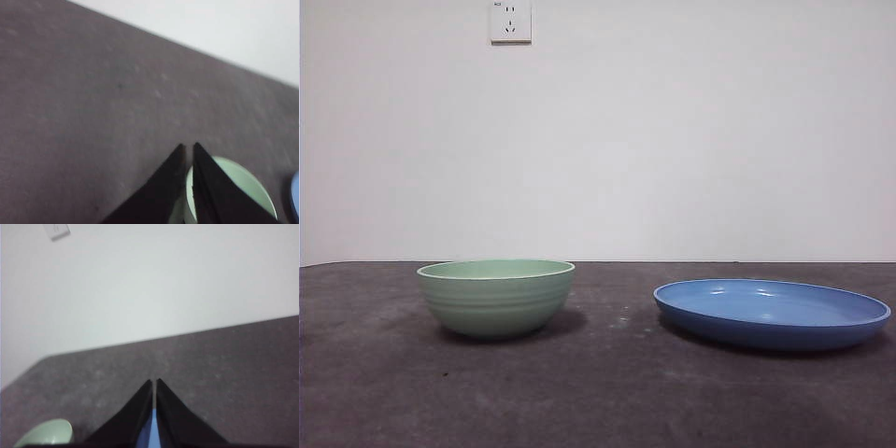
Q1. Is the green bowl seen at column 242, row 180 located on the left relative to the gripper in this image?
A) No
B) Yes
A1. A

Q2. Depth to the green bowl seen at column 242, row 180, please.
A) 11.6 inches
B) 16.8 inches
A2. B

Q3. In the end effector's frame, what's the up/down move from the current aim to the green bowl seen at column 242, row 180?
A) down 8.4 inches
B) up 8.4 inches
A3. A

